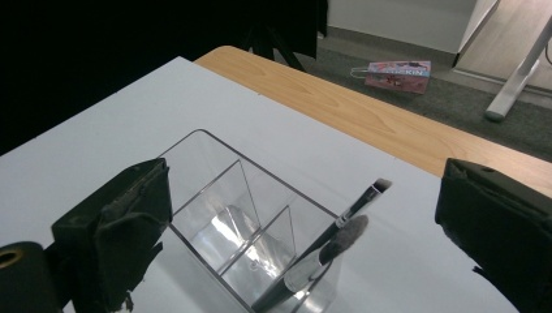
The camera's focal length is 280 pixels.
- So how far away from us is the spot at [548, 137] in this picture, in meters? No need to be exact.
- approximately 1.08 meters
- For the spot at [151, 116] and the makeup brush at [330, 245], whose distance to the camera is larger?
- the spot at [151, 116]
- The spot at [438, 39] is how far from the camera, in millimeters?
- approximately 1386 millimeters
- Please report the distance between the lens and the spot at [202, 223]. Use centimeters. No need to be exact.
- approximately 20 centimeters
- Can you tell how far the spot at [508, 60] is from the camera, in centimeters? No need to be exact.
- approximately 139 centimeters
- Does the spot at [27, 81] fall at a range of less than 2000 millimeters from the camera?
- yep
